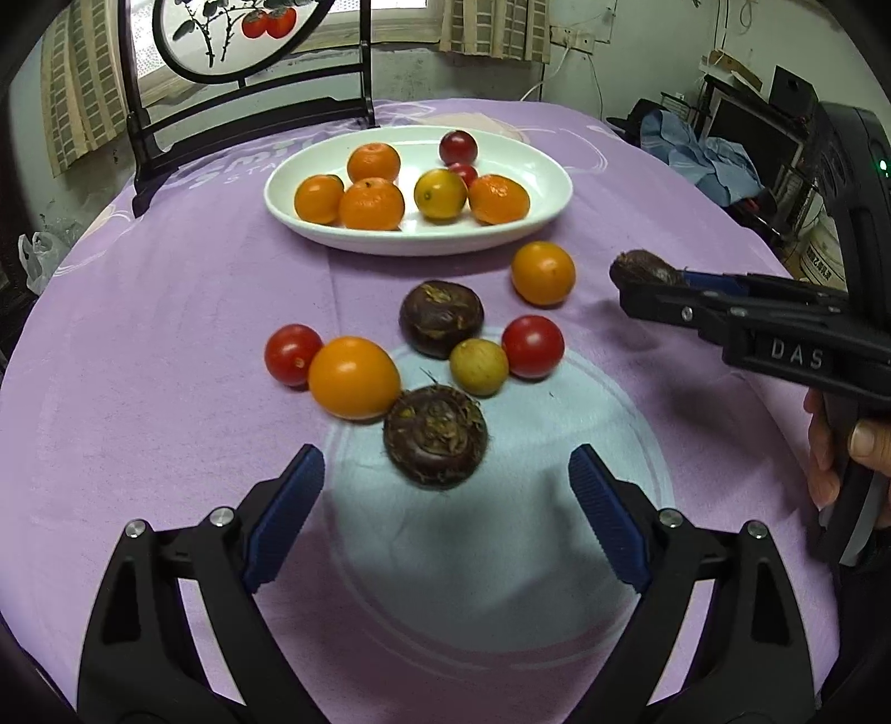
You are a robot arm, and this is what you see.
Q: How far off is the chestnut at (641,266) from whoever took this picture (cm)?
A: 14.4 cm
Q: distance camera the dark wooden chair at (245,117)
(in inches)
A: 12.9 in
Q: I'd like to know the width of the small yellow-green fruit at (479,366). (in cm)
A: 2.6 cm
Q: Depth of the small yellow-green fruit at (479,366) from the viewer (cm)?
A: 14.6 cm
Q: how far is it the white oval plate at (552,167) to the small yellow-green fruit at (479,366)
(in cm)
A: 22.9 cm
